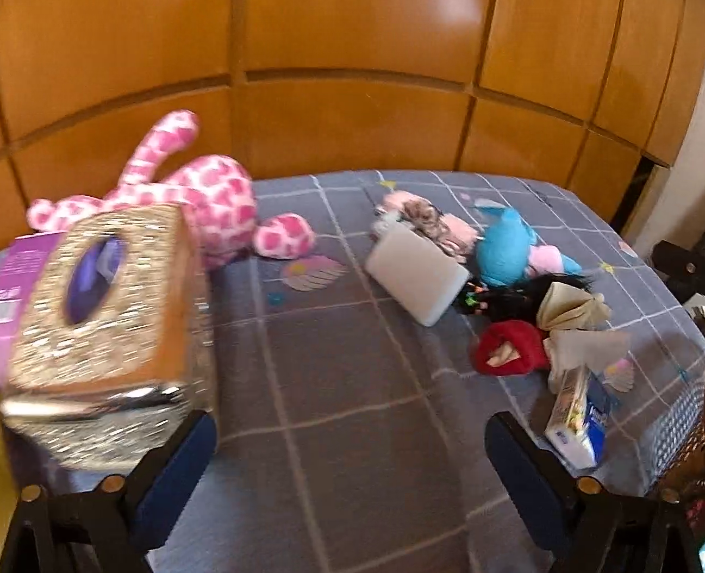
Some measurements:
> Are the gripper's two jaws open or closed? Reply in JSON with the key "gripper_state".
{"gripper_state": "open"}
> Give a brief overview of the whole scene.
A gripper reaches over a surface covered with a dark grey cloth with pale grid lines, with curved wooden panels behind it. On the left are a shiny, textured gold and silver box and a pink spotted plush toy. Toward the right is a cluster of small items, including a white block-like object, a blue plush, a red fabric item and a small box.
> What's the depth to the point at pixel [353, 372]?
approx. 25.1 centimetres
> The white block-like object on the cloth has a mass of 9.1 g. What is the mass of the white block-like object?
The white block-like object has a mass of 9.1 g.
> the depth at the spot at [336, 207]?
approx. 42.3 centimetres
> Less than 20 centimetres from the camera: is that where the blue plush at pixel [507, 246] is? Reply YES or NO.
NO
